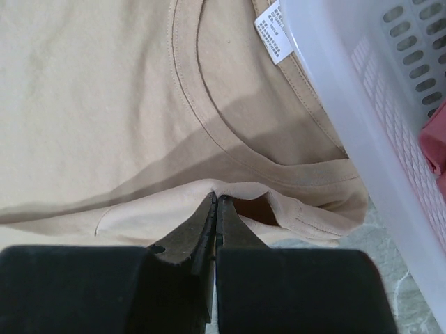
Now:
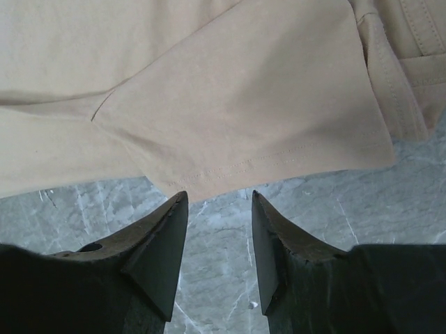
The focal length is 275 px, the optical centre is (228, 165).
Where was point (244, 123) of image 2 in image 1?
hidden
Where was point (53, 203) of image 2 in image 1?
hidden
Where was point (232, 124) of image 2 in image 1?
hidden
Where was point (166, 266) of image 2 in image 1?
on the gripper
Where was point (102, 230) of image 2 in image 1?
hidden
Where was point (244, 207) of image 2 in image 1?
hidden
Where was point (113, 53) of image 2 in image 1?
[107, 169]
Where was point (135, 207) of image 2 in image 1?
hidden
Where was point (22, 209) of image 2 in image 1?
hidden
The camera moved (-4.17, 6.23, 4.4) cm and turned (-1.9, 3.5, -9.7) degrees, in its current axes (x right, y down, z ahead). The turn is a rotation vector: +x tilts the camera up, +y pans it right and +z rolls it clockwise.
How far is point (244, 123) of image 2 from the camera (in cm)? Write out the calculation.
Match in image 1: hidden, so can't triangulate
Estimated depth ≈ 20.8 cm
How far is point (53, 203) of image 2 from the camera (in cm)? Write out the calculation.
Match in image 1: hidden, so can't triangulate
Estimated depth ≈ 30.0 cm
